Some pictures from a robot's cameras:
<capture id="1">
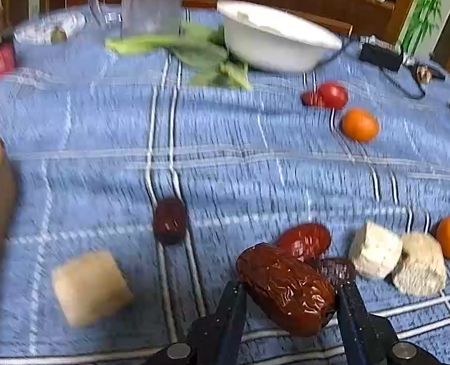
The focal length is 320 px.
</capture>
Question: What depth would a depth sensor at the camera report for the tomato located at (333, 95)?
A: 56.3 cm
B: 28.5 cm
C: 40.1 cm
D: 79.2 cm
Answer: B

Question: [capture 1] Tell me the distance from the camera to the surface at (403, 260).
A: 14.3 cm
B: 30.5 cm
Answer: A

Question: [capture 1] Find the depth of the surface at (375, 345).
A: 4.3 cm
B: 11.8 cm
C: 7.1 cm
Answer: C

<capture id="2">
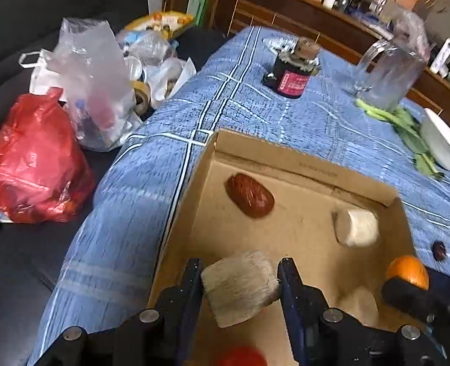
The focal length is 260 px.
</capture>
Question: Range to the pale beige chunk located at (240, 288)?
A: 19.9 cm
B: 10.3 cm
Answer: B

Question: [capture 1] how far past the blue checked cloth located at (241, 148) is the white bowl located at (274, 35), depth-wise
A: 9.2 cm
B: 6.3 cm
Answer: B

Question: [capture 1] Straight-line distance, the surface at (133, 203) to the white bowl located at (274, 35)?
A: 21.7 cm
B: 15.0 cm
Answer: A

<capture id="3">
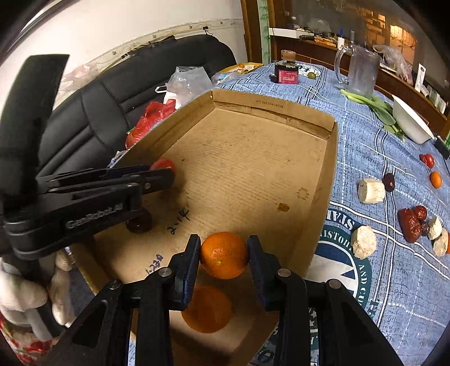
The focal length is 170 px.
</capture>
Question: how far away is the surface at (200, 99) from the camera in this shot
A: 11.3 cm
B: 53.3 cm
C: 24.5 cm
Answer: C

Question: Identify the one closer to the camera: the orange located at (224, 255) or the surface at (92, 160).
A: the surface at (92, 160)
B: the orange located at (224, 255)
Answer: B

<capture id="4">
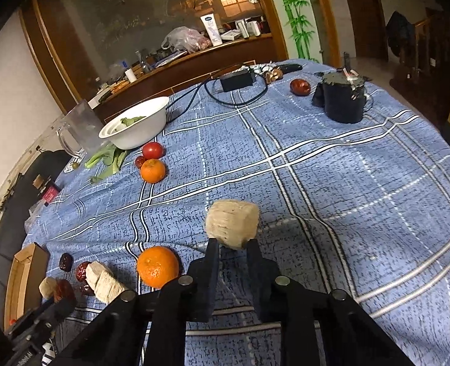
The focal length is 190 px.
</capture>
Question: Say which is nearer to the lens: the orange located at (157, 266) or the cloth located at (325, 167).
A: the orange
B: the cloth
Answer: A

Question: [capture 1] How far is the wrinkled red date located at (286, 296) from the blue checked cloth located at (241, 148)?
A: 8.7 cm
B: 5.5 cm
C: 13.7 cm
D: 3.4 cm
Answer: C

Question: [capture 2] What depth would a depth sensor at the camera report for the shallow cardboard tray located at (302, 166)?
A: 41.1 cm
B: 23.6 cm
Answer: B

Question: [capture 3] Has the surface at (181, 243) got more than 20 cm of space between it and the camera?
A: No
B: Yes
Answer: A

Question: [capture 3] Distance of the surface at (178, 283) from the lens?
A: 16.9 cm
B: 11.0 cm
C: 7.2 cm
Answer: C

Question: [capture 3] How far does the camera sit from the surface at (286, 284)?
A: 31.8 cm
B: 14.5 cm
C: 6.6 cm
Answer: C

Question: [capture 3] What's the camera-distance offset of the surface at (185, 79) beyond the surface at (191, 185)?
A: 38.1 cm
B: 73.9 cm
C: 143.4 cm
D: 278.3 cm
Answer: A

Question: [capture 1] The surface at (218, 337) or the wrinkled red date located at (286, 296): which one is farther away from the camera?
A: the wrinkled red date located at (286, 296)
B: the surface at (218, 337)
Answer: A

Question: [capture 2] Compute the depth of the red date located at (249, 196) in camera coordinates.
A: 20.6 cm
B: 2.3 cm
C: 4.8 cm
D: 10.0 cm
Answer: A

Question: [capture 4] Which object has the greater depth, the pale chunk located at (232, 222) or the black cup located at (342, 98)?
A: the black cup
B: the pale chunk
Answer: A

